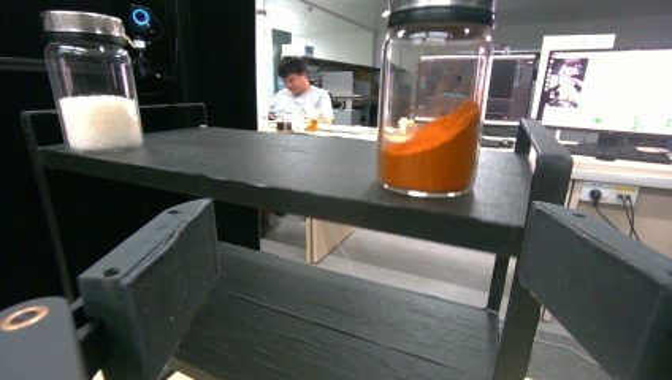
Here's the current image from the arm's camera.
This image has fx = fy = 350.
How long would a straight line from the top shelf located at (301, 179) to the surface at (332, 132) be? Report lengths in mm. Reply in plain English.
Going straight from the top shelf located at (301, 179) to the surface at (332, 132) covers 1760 mm.
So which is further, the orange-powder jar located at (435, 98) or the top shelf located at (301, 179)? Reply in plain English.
Of the orange-powder jar located at (435, 98) and the top shelf located at (301, 179), the one with the larger depth is the top shelf.
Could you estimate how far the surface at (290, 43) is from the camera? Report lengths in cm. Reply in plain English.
Along the camera's viewing axis, the surface at (290, 43) is 492.5 cm out.
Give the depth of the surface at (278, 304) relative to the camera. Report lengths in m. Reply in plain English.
The camera is separated from the surface at (278, 304) by 0.337 m.
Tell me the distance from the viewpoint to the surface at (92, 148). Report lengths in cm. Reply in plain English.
Seen from the camera, the surface at (92, 148) lies at a depth of 27.8 cm.
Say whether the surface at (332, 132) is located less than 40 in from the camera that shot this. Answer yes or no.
No.
